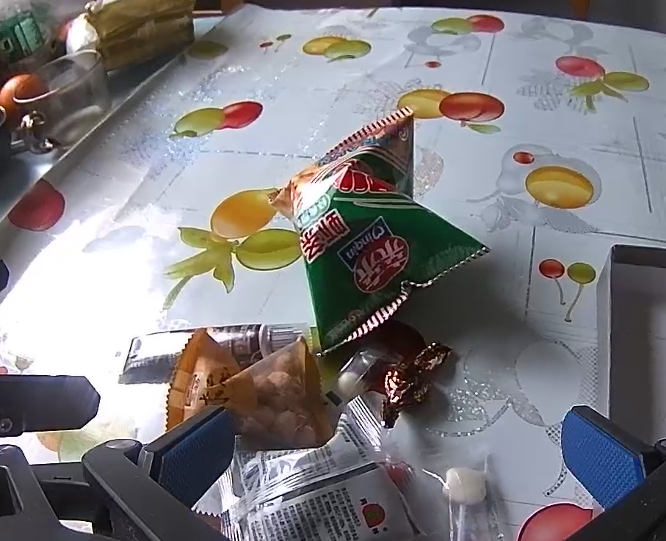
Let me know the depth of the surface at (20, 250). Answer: approx. 42.5 cm
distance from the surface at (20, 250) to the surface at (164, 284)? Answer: approx. 16.2 cm
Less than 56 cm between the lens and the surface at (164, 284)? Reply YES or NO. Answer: YES
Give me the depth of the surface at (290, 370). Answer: approx. 28.9 cm
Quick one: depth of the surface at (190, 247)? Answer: approx. 40.8 cm
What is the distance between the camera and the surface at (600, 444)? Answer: approx. 10.7 cm
